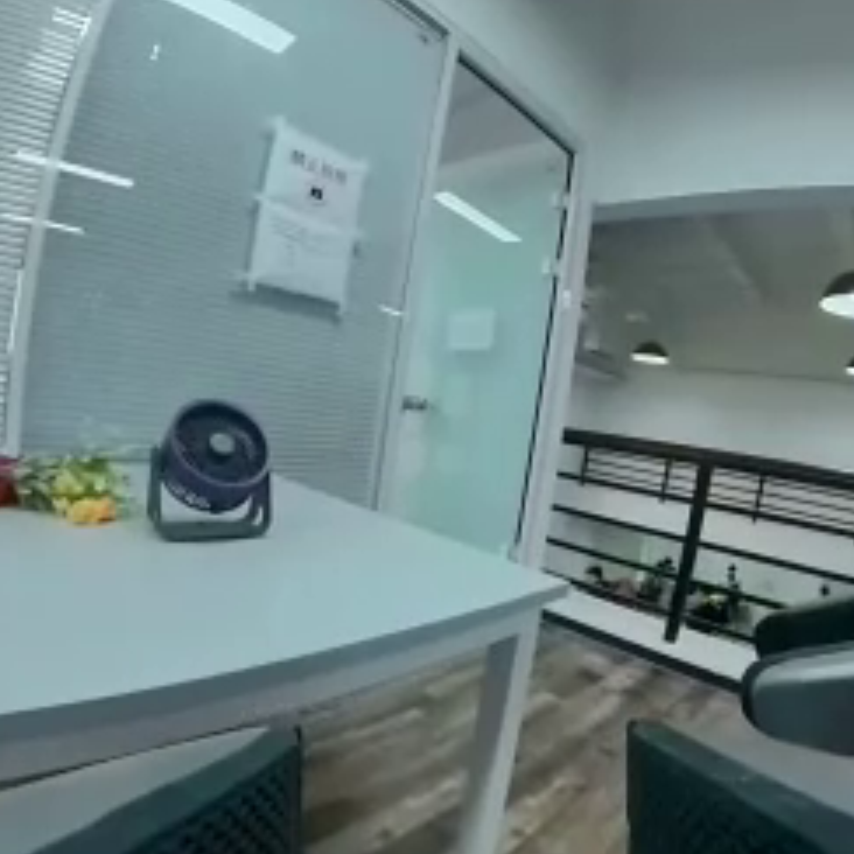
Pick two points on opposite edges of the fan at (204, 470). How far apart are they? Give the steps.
True span ~ 15.9 cm
Opposite edges: (152, 470), (267, 470)
Apparent span = 267 - 152 = 115 px
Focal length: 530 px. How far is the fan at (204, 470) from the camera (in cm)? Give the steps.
Distance from the camera = focal length * true span / apparent span = 530 * 15.9 / 115 = 73.3 cm
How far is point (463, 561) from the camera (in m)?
0.781
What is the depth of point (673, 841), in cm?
7.2
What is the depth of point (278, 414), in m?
1.481
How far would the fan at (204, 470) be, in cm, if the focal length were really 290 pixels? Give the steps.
Distance from the camera = focal length * true span / apparent span = 290 * 15.9 / 115 = 40.1 cm
